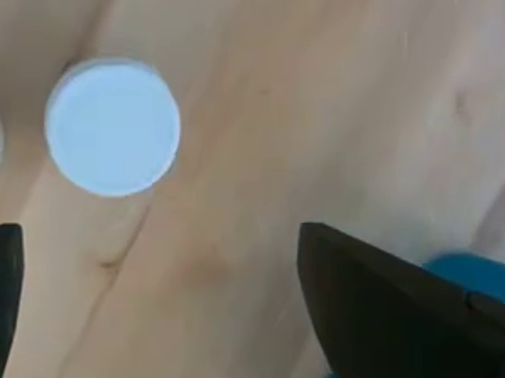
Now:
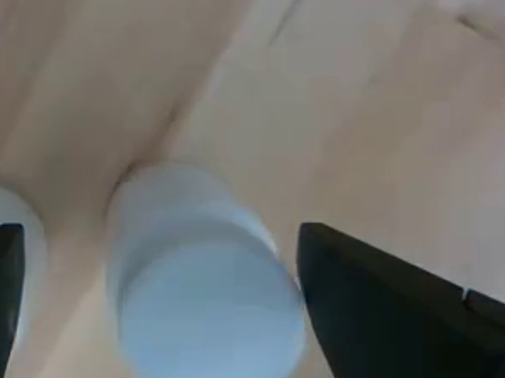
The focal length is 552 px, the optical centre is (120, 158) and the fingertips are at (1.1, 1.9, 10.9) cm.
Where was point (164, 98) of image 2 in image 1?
[88, 6]
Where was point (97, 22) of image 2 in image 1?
out of view
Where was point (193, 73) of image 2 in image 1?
out of view
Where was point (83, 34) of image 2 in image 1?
out of view
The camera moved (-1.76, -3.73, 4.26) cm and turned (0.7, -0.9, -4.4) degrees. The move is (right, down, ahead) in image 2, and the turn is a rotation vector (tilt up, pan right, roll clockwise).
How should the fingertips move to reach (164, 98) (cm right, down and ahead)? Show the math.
Same point in image 1: (88, 6)
Lens distortion: small
With the camera's turn undone = (88, 6) rotated by (-0.7, 0.9, 4.4) degrees = (108, 12)
Shift in y = 12 - 98 = -86 px
Pixels from centre = 12 - 158 = -146 px
Depth = (focal length * move down - pixels from centre * move ahead) / shift = (552 * (-3.73) - (-146) * 4.26) / (-86) = (-2058.96 - (-621.96)) / (-86) = -1437 / (-86) = 16.7 cm
Right of the camera = (x - centre x) * depth / focal length = (164 - 120) * 16.7 / 552 = 1.3 cm
Down from the camera = (y - centre y) * depth / focal length = (98 - 158) * 16.7 / 552 = -1.8 cm
From the fingertips = (right, down, depth) - fingertips = (1.3, -1.8, 16.7) - (1.1, 1.9, 10.9) = (0.2, -3.7, 5.8) cm
Would closing now pinch that exact spot? no
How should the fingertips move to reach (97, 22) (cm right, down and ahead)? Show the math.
Same point in image 1: out of view, so can't triangulate
Depth by eye ≈ 16.0 cm
Right of the camera = (x - centre x) * depth / focal length = (97 - 120) * 16.0 / 552 = -0.7 cm
Down from the camera = (y - centre y) * depth / focal length = (22 - 158) * 16.0 / 552 = -3.9 cm
From the fingertips = (right, down, depth) - fingertips = (-0.7, -3.9, 16.0) - (1.1, 1.9, 10.9) = (-1.8, -5.8, 5.1) cm
Would closing now pinch that exact spot? no
